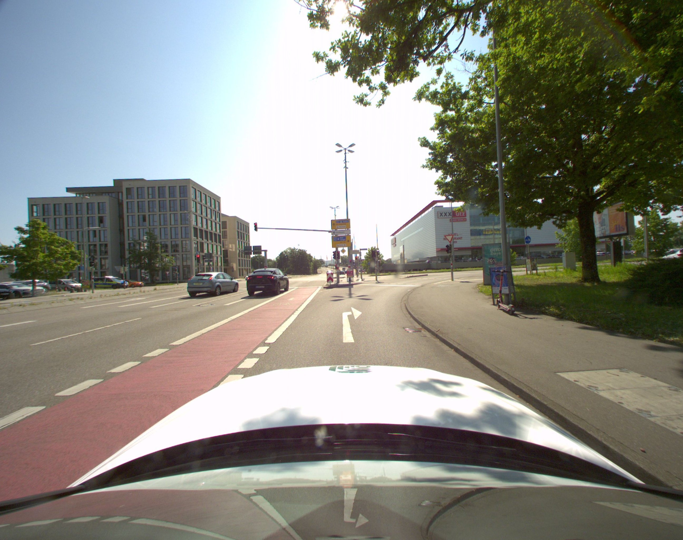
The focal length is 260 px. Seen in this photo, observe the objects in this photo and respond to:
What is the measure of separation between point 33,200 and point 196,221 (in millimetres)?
39507

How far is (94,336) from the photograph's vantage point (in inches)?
251

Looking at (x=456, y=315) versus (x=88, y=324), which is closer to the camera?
(x=456, y=315)

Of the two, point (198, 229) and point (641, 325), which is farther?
point (198, 229)

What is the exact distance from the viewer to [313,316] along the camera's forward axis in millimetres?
8583

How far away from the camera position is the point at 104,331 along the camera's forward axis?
6826 mm

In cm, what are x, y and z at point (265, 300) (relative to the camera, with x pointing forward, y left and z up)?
(1351, 425, -165)

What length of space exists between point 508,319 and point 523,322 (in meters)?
0.50

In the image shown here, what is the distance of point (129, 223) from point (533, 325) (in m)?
86.1

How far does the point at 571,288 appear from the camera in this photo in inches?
416

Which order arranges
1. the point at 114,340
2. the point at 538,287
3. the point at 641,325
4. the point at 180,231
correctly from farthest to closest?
the point at 180,231, the point at 538,287, the point at 114,340, the point at 641,325

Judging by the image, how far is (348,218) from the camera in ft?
90.2

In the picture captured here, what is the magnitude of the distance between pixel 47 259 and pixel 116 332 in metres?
25.8

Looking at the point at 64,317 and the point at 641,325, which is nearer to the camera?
the point at 641,325

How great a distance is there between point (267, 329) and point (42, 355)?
4.21 meters

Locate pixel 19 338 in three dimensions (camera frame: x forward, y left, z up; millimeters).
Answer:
(6323, 8093, -1709)

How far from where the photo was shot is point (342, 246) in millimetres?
25732

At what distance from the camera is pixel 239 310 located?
10131 mm

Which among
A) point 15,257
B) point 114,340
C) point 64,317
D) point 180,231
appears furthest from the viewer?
point 180,231

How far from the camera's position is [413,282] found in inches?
879

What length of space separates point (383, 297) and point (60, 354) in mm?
11231

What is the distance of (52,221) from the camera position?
64.9m

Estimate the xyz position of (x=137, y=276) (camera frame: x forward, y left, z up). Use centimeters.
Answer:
(6543, 5337, -215)
